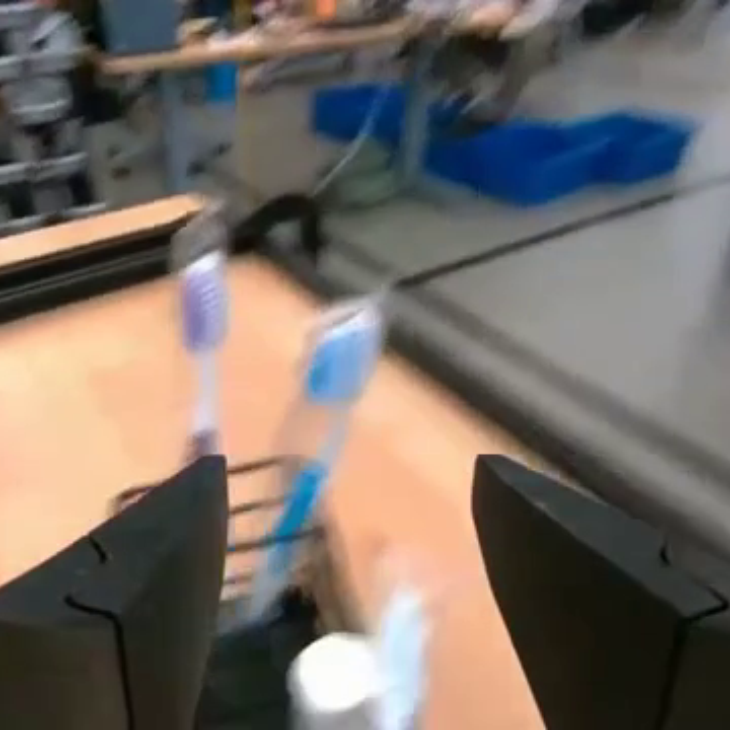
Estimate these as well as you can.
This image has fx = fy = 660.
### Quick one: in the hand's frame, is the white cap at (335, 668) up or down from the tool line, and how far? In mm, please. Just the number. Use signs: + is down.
91

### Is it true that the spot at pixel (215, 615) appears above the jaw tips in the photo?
no

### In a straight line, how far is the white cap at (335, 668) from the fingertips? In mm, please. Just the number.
104

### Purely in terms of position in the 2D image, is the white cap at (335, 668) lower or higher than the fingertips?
lower

